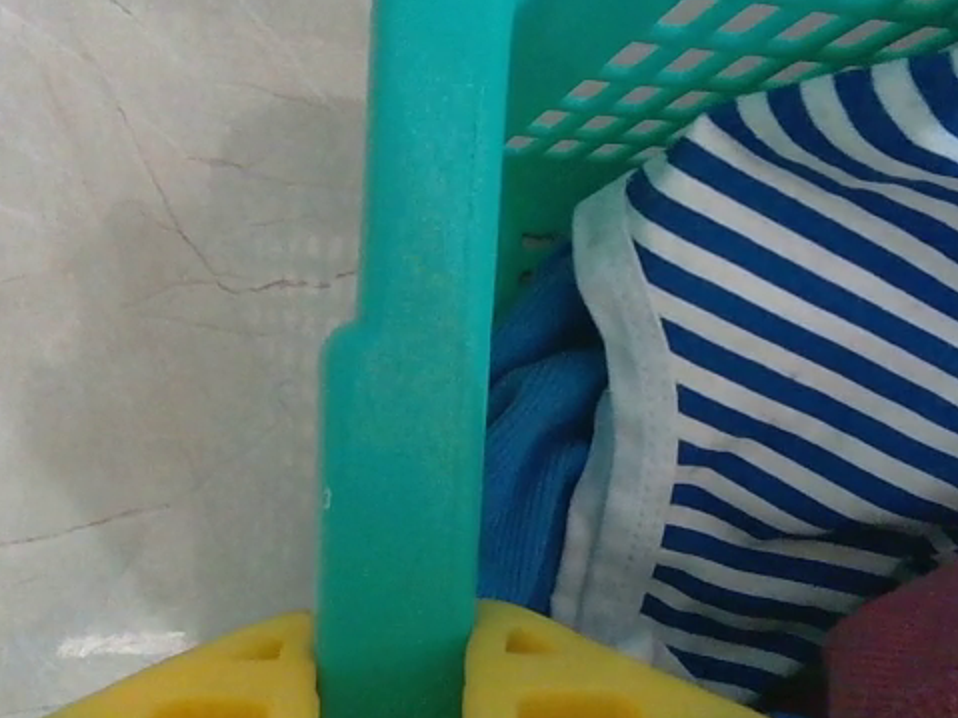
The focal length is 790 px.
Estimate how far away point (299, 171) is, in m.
0.17
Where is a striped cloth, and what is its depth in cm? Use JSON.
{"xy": [809, 281], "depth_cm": 15.4}
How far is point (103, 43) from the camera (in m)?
0.16
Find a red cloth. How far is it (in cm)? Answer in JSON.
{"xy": [935, 663], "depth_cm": 13.8}
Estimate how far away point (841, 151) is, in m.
0.15
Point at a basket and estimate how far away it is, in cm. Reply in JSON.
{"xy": [565, 13], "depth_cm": 12.1}
